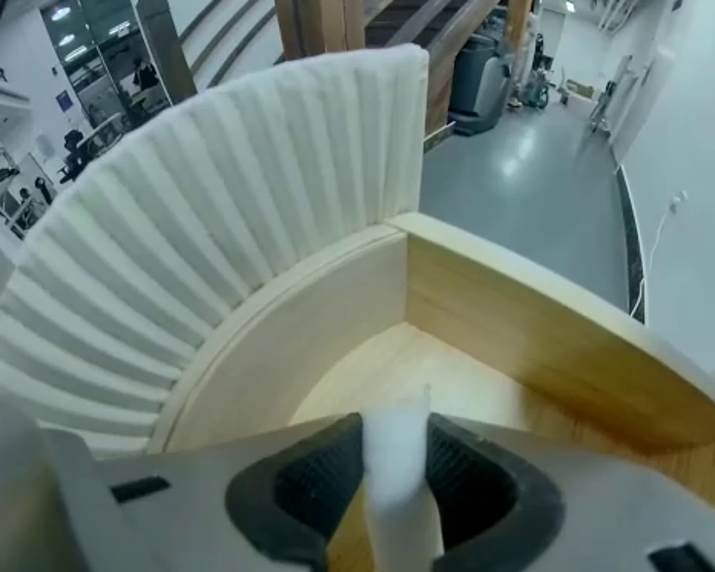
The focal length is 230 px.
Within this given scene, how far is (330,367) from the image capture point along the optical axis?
177mm

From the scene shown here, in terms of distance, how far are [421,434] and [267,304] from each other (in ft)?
0.297

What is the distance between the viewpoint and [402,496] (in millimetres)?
85

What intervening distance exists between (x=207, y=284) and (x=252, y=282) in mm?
19

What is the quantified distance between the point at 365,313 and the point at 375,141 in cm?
10.4

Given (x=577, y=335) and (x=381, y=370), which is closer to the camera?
(x=577, y=335)

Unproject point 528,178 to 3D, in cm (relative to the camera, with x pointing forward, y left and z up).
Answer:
(110.6, -100.4, 67.7)

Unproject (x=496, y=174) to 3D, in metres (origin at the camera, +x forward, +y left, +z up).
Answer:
(1.147, -0.793, 0.681)

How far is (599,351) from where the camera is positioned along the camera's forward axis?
7.3cm

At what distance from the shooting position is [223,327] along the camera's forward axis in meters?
0.096

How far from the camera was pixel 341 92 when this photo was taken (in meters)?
0.067

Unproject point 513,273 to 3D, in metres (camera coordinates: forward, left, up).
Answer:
(0.087, -0.067, 0.006)

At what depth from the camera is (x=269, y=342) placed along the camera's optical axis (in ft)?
0.355

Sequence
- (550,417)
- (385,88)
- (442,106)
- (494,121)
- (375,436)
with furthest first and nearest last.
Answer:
1. (494,121)
2. (442,106)
3. (550,417)
4. (375,436)
5. (385,88)

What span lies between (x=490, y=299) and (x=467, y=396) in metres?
0.089

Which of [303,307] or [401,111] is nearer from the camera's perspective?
[401,111]

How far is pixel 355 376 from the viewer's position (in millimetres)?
173

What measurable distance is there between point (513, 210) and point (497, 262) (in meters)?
1.177

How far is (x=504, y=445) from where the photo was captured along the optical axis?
56 mm

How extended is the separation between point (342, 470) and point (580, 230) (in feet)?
4.648

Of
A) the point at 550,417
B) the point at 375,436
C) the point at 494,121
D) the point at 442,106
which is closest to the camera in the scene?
the point at 375,436

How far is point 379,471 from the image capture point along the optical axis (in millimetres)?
90

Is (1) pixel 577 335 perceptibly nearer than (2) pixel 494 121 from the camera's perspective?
Yes
